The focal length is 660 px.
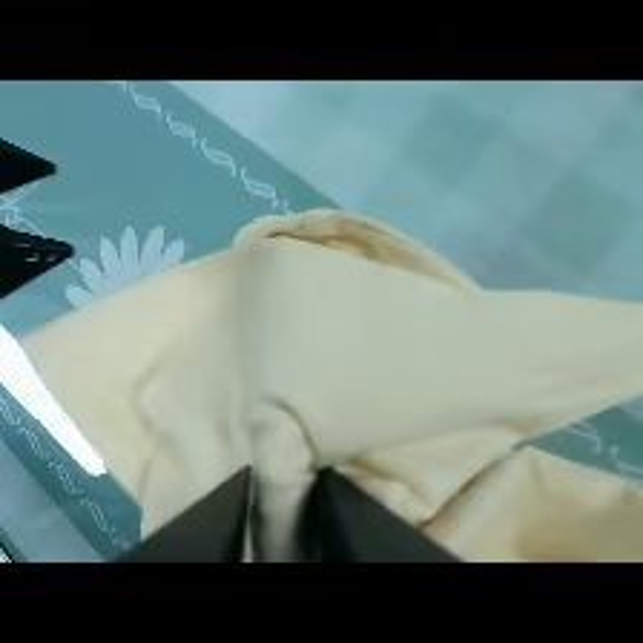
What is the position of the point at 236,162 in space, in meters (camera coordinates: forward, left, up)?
(0.389, 0.025, 0.115)

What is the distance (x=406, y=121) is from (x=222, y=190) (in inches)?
4.55

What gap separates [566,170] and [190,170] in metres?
0.215

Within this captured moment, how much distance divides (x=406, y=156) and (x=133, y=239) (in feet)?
0.608

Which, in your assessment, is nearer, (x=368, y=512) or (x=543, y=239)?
(x=368, y=512)

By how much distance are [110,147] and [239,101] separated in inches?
4.04

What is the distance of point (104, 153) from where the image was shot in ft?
1.447

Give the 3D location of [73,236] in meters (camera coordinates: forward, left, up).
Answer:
(0.454, 0.142, 0.083)

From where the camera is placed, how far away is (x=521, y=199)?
12.27 inches

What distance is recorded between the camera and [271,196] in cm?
37.7

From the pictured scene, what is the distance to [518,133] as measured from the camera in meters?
0.313

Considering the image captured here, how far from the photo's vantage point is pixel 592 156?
0.297m

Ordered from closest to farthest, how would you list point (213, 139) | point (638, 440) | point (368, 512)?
point (368, 512), point (638, 440), point (213, 139)

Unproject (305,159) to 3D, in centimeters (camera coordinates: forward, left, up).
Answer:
(36.7, -1.5, 11.1)

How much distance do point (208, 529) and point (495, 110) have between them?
263mm

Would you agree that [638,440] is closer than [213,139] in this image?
Yes

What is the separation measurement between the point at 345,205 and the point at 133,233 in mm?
150

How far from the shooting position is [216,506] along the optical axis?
0.521 ft

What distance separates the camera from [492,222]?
1.043ft

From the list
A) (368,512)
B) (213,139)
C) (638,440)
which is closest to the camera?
(368,512)

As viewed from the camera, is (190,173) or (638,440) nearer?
(638,440)

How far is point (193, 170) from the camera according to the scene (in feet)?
1.329

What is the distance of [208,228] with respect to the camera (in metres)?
0.399
